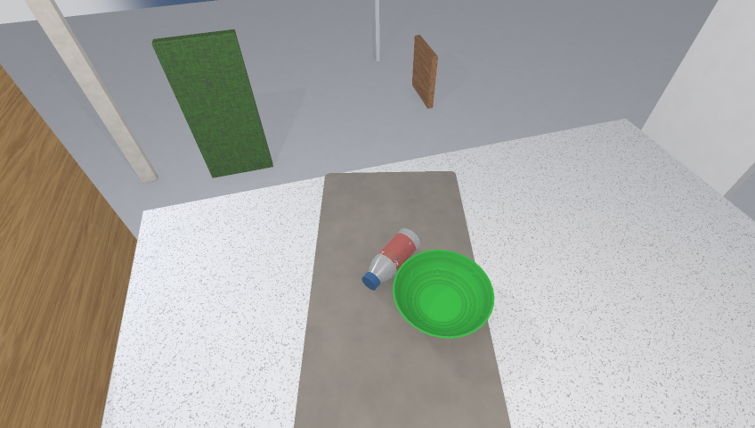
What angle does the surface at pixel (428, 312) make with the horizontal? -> 1°
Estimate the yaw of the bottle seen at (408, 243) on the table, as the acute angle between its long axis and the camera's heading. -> 39°
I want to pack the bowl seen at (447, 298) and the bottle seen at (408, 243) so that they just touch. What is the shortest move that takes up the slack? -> 1.3 cm
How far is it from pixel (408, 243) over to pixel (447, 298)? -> 11.3 cm
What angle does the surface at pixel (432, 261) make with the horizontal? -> 53°
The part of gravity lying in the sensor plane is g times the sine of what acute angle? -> 42°
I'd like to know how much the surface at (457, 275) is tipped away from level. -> 40°
